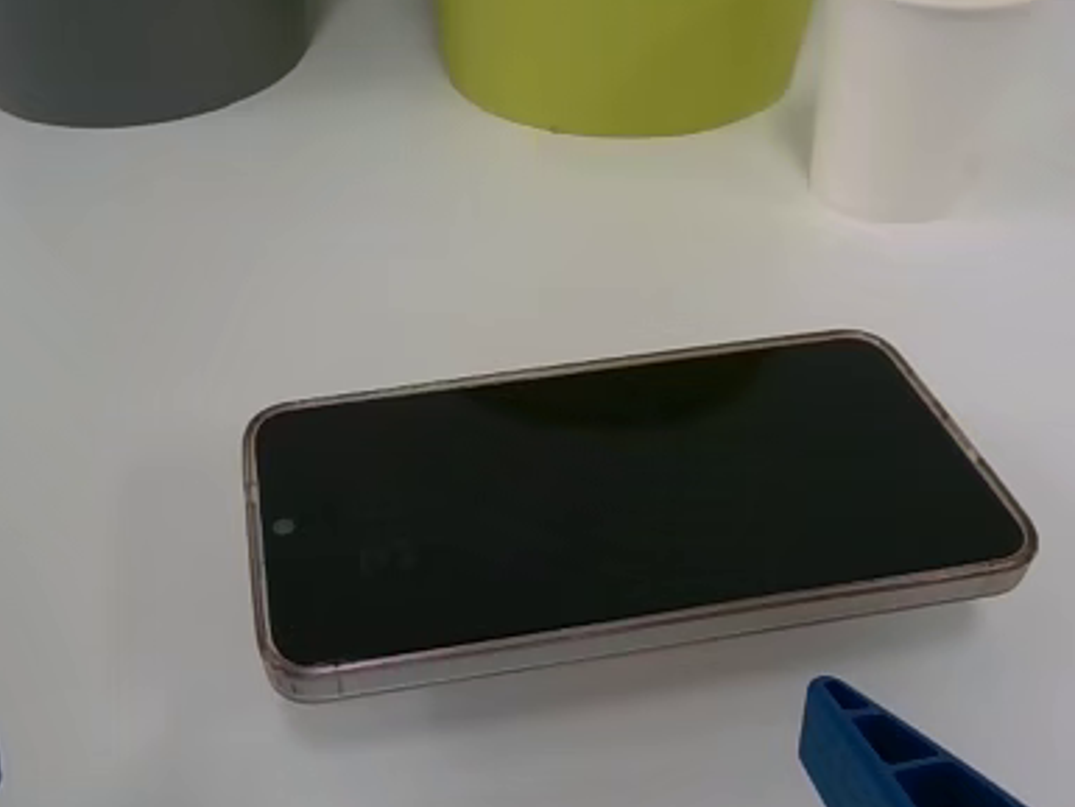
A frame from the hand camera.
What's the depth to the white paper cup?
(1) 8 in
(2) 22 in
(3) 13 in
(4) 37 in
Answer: 3
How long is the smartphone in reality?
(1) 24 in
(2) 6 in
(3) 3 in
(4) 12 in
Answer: 2
